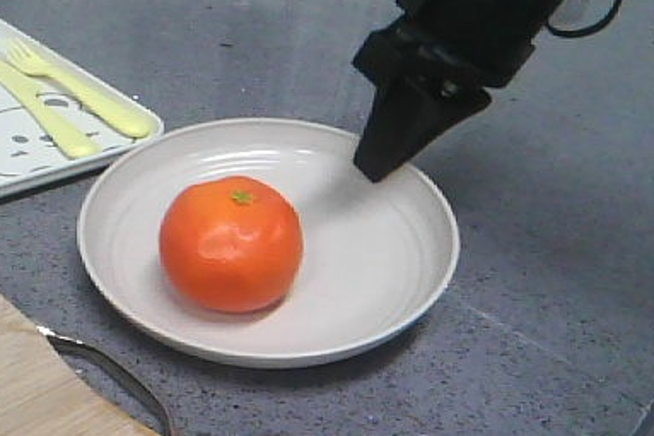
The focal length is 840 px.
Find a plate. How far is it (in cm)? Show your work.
Location: (383, 241)
Endpoints: (79, 242), (458, 242)
Apparent size = 458 - 79 = 379 px
Actual size ~ 20.1 cm
Depth = focal length * actual size / apparent size = 840 * 20.1 / 379 = 44.5 cm
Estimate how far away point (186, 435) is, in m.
0.363
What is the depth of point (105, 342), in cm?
40.4
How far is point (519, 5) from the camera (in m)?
0.408
